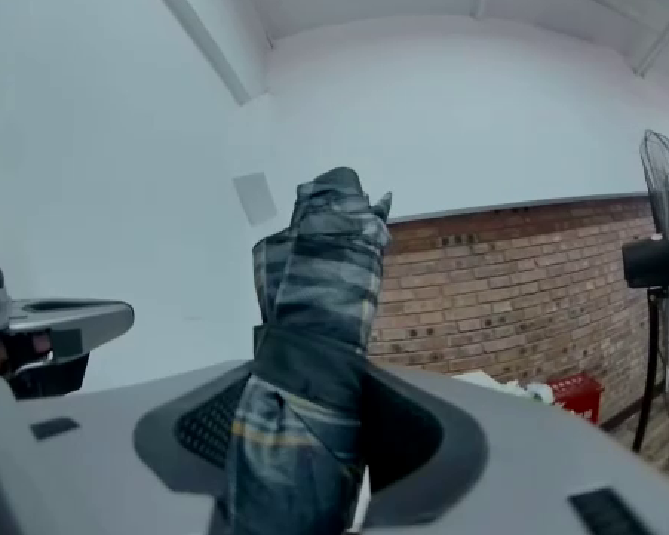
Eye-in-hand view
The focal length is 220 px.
depth of the surface at (278,211) (meters): 0.990
depth of the surface at (424,288) (meters): 1.052
est. distance the surface at (244,211) to the surface at (190,239) (meters): 0.393
the surface at (244,211) depth from viewpoint (meters): 0.951
the surface at (309,267) z-depth (meters): 0.100
range the surface at (278,211) to the surface at (128,214) (meters): 0.661
distance from camera to the surface at (190,239) (meters): 0.601
